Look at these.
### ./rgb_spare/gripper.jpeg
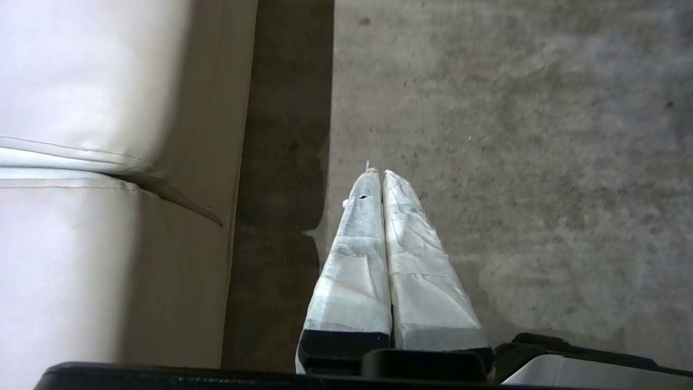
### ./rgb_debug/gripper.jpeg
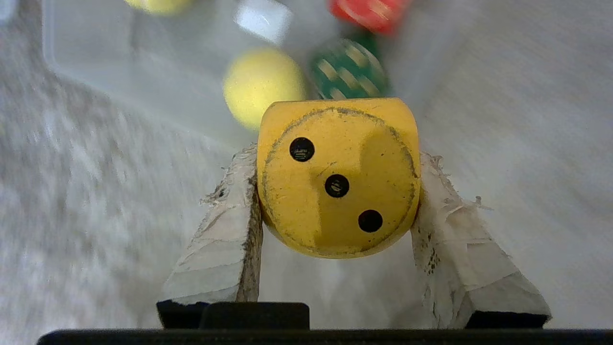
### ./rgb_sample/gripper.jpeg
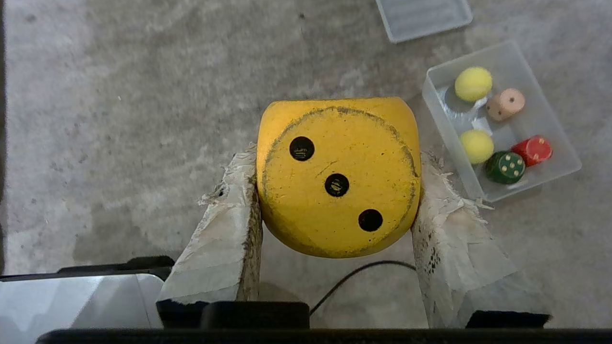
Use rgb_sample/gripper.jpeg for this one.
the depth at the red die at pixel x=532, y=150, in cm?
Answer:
About 54.5 centimeters.
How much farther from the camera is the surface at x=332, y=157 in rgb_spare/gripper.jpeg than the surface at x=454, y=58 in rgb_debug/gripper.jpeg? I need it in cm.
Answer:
43.8 centimeters.
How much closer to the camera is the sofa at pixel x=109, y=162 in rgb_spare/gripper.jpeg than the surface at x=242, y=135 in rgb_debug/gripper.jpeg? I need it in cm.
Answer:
6.3 centimeters.
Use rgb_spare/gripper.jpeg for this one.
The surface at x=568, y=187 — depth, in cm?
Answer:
About 67.9 centimeters.
